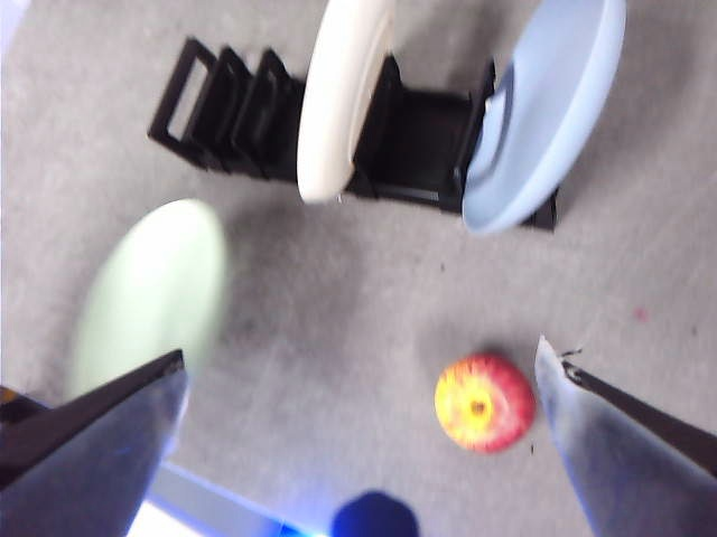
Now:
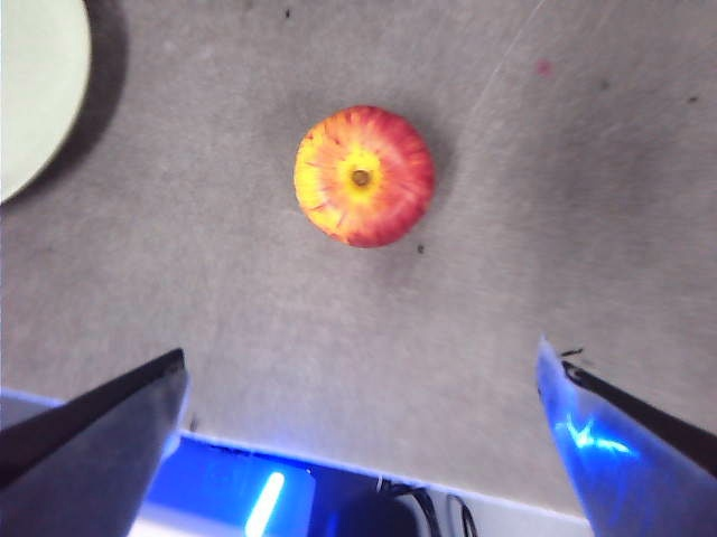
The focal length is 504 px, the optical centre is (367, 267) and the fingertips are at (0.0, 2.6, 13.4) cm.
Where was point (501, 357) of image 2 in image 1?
out of view
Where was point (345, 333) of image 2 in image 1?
[471, 508]
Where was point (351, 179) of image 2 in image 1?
[471, 408]
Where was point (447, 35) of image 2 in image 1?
[559, 285]
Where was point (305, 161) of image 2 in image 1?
[440, 392]
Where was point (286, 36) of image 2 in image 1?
[440, 282]
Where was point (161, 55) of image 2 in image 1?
[360, 293]
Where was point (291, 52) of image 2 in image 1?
[444, 293]
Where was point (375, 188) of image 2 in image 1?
[487, 416]
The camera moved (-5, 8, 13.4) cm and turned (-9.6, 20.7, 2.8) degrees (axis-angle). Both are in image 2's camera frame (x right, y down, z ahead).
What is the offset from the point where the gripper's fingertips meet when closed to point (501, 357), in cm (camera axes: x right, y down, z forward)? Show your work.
In image 1: out of view, so can't triangulate
Estimated depth ≈ 29.3 cm
Right of the camera = (x − centre x) × depth ÷ focal length = (501 − 367) × 29.3 ÷ 504 = 7.8 cm
Down from the camera = (y − centre y) × depth ÷ focal length = (357 − 267) × 29.3 ÷ 504 = 5.2 cm
From the fingertips = (right, down, depth) − fingertips = (7.8, 5.2, 29.3) − (0.0, 2.6, 13.4) = (7.8, 2.6, 15.9) cm
If I closed now, would that point be between the fingertips? no
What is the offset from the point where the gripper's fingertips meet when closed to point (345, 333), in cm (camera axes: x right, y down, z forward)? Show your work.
In image 1: (471, 508)
Lens distortion: small
Corrected for the turn = (471, 508) rotated by (9.6, -20.7, -2.8) degrees = (295, 408)
Disparity in y = 408 − 333 = 75 px
Pixels from centre = 408 − 267 = 141 px
Depth = (focal length × move down − pixels from centre × move ahead) ÷ disparity = (504 × 8 − 141 × 13.4) ÷ 75 = (4032 − 1889.4) ÷ 75 = 2142.6 ÷ 75 = 28.6 cm
Right of the camera = (x − centre x) × depth ÷ focal length = (345 − 367) × 28.6 ÷ 504 = -1.2 cm
Down from the camera = (y − centre y) × depth ÷ focal length = (333 − 267) × 28.6 ÷ 504 = 3.7 cm
From the fingertips = (right, down, depth) − fingertips = (-1.2, 3.7, 28.6) − (0.0, 2.6, 13.4) = (-1.2, 1.1, 15.2) cm
If I closed now, would that point be between the fingertips? no
